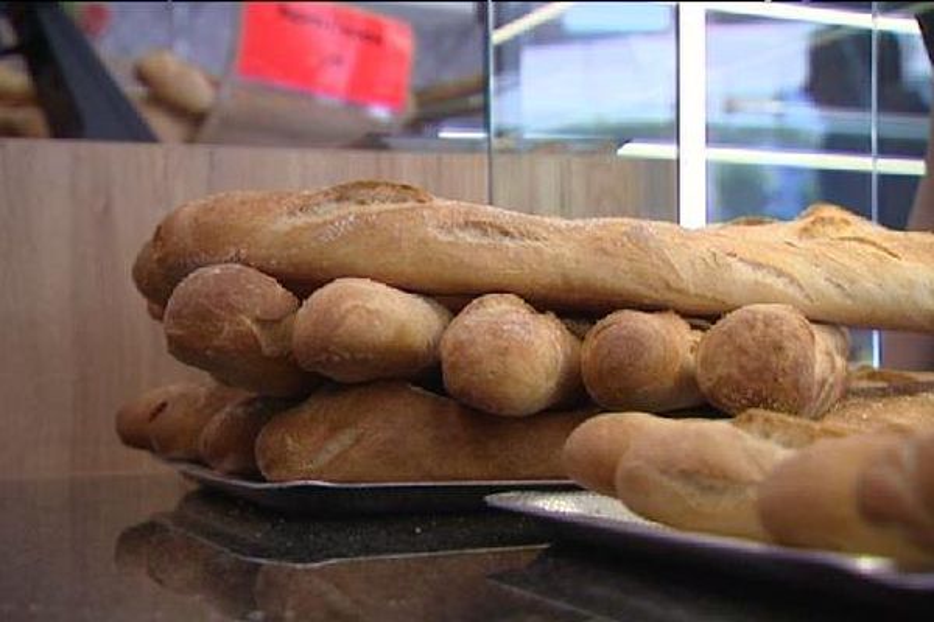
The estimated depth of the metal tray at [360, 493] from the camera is 3.9ft.
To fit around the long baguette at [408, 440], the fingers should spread 0.2ft.
